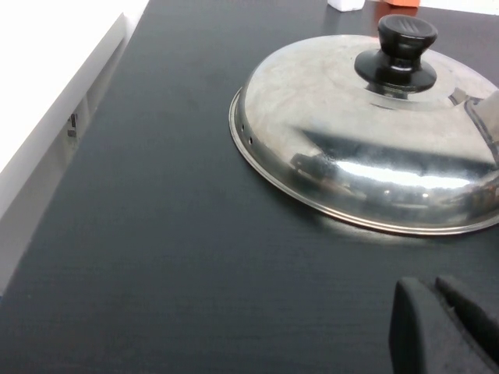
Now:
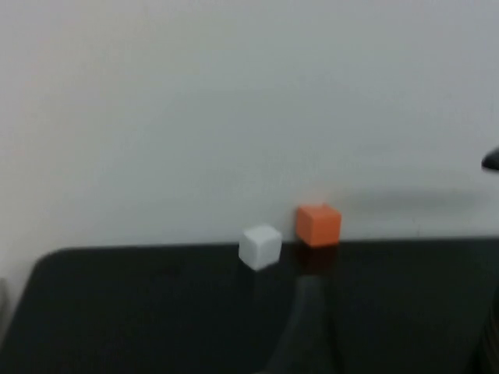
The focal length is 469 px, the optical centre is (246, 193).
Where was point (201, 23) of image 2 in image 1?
out of view
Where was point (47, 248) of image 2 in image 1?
out of view
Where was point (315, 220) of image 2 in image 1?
out of view
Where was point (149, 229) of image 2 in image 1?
out of view
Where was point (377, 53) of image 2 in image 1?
out of view
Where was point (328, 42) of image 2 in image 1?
out of view
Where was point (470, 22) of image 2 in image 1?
out of view
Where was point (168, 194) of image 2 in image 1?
out of view
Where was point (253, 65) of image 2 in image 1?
out of view
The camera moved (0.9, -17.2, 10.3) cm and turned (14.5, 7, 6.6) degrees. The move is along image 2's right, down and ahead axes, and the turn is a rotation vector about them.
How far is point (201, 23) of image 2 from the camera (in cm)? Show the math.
Match in image 1: out of view, so can't triangulate
Estimated depth ≈ 44.5 cm
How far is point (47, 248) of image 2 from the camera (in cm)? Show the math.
Match in image 1: out of view, so can't triangulate
Estimated depth ≈ 52.4 cm
